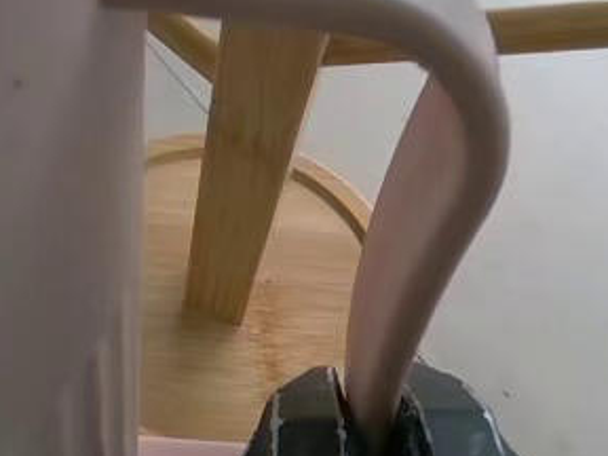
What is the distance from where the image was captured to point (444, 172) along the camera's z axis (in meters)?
0.067

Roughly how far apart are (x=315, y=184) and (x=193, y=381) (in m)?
0.070

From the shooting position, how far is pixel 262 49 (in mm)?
156

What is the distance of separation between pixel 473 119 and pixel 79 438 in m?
0.050

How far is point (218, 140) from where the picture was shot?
0.179 m

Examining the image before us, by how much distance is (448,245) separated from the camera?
0.223 feet

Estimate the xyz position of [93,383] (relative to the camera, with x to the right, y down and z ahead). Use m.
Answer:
(-0.021, 0.015, 0.080)

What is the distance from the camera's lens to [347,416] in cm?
7.9

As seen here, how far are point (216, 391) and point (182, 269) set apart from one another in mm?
38

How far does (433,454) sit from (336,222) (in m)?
0.179

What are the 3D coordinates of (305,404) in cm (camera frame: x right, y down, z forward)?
(0.0, 1.7, 7.8)

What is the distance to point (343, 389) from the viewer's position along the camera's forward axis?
0.271 ft

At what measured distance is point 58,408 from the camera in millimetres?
76

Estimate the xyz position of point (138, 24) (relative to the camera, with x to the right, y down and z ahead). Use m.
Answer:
(-0.013, -0.016, 0.066)

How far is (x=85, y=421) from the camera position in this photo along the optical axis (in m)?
0.082

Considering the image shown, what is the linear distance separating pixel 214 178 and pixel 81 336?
116 mm

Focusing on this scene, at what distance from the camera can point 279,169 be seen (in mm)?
180
